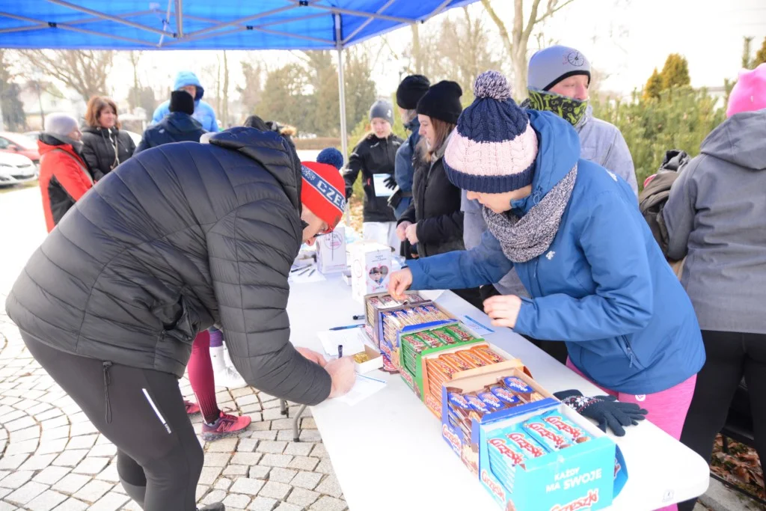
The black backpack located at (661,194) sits two hundred twenty-four centimetres from the camera.
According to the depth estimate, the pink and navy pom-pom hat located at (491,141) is one hundred forty-nine centimetres from the camera.
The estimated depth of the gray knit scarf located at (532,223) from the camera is one hundred fifty-eight centimetres.
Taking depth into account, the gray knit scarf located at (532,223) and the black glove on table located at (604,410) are fifty-one centimetres apart.
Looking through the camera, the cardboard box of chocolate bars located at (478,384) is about one hundred fifty-four centimetres away.
